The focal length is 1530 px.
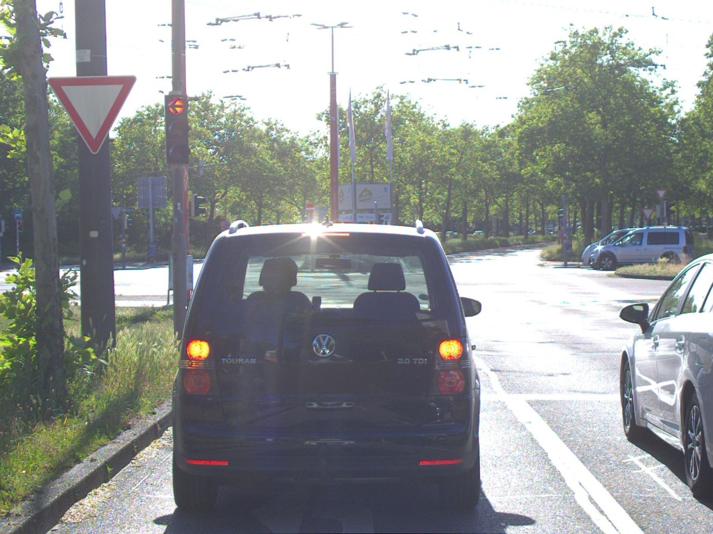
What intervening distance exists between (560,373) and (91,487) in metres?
10.0

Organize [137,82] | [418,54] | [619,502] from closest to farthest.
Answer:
[619,502] → [137,82] → [418,54]

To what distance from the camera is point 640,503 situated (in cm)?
891

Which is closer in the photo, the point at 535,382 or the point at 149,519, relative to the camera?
the point at 149,519

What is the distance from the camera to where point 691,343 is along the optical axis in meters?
9.48

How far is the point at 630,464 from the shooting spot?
34.5 feet

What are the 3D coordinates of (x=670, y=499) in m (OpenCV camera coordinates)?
(1.86, 1.37, 9.05)

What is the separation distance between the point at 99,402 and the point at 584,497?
187 inches

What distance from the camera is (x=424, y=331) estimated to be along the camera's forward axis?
316 inches

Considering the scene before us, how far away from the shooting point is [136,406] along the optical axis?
1243 cm

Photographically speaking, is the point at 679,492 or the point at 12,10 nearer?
the point at 679,492

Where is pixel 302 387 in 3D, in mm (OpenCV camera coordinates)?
(-283, 633, 8067)

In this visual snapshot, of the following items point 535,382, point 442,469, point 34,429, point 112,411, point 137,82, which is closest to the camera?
point 442,469

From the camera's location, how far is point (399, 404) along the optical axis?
7981 millimetres

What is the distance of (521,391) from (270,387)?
7794mm

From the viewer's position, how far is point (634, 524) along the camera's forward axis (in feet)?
27.1

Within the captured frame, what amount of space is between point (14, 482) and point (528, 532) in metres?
2.85

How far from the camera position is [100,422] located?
11.2m

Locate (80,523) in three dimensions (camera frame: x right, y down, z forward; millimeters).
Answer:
(-1487, 1378, 8264)

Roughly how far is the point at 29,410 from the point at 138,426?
828 millimetres

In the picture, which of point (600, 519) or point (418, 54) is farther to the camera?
point (418, 54)

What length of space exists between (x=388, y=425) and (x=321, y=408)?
384 millimetres

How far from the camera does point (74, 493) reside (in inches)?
334
